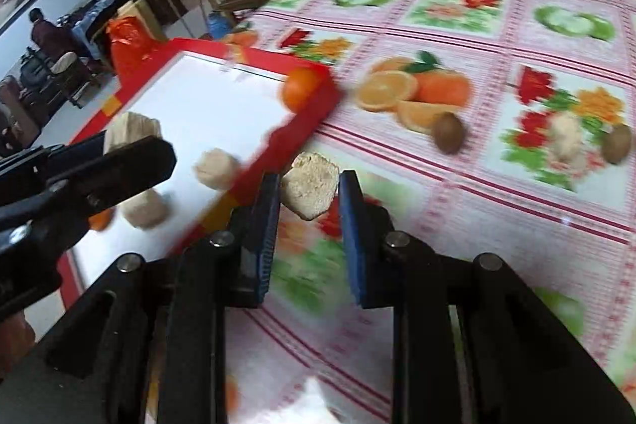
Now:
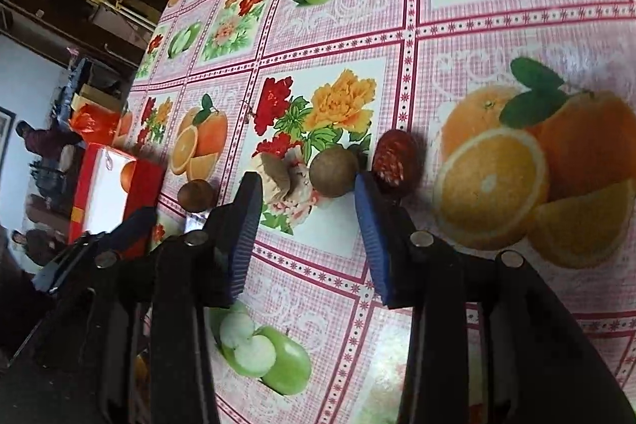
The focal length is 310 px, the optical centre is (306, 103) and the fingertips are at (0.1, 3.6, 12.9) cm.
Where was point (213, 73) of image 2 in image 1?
[433, 37]
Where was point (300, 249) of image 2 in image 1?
[584, 205]
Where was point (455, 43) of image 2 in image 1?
out of view
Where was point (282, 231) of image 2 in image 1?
[562, 188]
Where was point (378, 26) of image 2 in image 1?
[616, 70]
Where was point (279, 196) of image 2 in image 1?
[556, 158]
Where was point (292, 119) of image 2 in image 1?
[560, 103]
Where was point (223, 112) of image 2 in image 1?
[460, 73]
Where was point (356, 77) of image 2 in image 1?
[608, 93]
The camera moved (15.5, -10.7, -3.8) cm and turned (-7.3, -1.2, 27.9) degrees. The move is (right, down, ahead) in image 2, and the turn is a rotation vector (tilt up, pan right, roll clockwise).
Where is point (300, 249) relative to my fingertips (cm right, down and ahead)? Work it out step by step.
Same point in image 1: (584, 205)
Lens distortion: too large to triangulate
Depth ~ 14.3 cm
Right of the camera ~ -0.3 cm
Down from the camera ~ 7.3 cm
From the fingertips = (right, down, depth) - fingertips = (-0.3, 7.3, 14.3) - (0.1, 3.6, 12.9) = (-0.4, 3.7, 1.4) cm
Is that point where the fingertips would close? no
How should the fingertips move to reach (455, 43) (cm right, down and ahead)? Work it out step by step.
Same point in image 1: out of view, so can't triangulate
Depth ~ 12.9 cm
Right of the camera ~ 6.8 cm
Down from the camera ~ -2.8 cm
From the fingertips = (right, down, depth) - fingertips = (6.8, -2.8, 12.9) - (0.1, 3.6, 12.9) = (6.7, -6.4, 0.0) cm
Is that point where the fingertips would close? no
